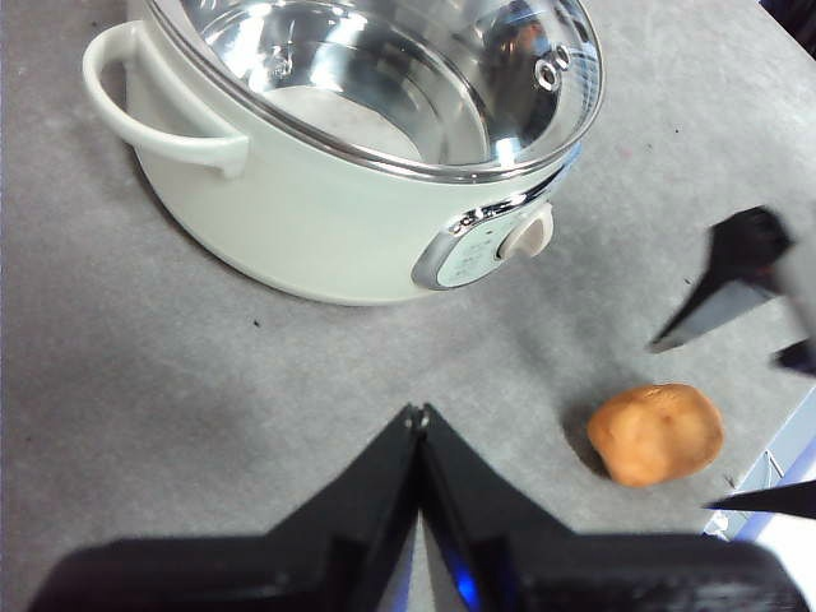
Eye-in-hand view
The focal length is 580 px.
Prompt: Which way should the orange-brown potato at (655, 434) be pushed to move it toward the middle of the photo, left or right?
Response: Left

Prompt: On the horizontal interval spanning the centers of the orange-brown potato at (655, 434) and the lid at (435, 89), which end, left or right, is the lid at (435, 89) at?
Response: Left

